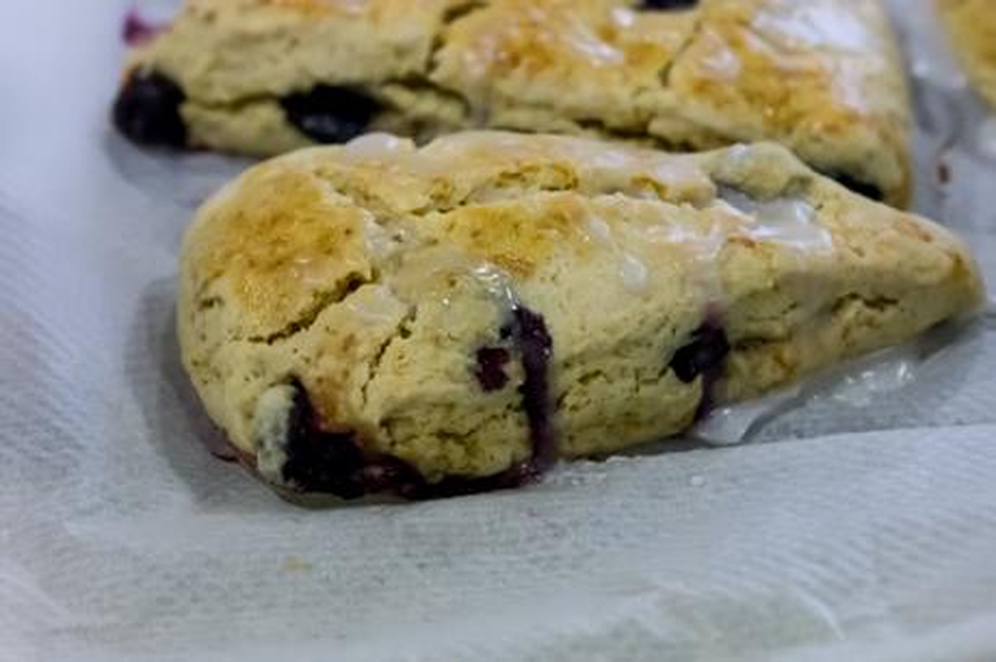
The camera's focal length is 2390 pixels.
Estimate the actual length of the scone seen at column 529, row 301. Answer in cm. Around 11.0 cm.
